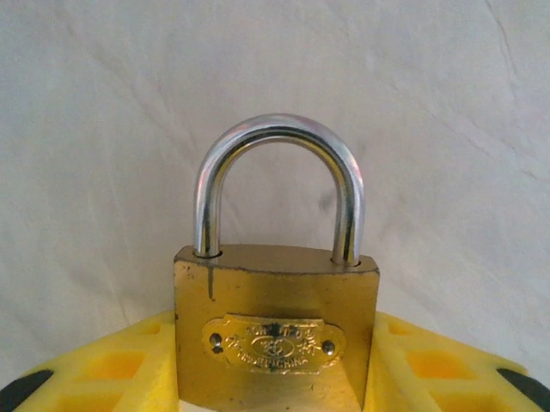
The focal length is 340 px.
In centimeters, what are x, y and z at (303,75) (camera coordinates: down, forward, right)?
(-3.8, 9.6, 1.0)

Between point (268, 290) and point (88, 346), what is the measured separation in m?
0.041

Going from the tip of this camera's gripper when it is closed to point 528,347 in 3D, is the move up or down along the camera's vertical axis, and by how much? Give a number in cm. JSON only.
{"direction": "down", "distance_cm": 2.0}

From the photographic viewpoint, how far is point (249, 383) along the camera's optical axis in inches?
3.03

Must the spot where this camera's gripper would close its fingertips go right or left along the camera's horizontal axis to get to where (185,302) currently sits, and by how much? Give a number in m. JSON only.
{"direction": "left", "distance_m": 0.020}

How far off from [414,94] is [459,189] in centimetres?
3.6

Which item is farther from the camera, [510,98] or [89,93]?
[510,98]

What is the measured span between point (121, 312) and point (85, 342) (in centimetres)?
1.2

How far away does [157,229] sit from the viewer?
90 mm

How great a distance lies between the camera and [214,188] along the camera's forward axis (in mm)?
76

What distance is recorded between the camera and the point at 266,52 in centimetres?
9.3

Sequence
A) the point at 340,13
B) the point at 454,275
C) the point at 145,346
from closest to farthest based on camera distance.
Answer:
the point at 145,346
the point at 340,13
the point at 454,275

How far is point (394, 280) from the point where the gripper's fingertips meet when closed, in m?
0.046

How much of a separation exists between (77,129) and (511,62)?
13.9cm

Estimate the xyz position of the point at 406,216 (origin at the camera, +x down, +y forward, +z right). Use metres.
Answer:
(0.003, 0.110, 0.045)

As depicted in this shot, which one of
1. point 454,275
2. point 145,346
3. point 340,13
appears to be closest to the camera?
point 145,346

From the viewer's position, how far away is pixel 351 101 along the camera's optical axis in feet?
0.332

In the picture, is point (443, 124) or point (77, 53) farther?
point (443, 124)

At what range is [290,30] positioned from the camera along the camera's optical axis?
0.094 meters

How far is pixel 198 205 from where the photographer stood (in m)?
0.077

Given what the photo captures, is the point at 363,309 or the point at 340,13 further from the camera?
the point at 340,13

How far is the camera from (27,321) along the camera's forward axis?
83 mm

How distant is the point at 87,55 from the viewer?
0.267ft

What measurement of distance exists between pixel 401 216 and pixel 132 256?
0.271ft

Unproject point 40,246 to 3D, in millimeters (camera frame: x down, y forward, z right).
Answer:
(10, 83, -57)

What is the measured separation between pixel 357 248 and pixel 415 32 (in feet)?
0.242

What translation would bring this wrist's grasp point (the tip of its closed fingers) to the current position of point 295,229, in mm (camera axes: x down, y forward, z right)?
(-29, 7, 7)
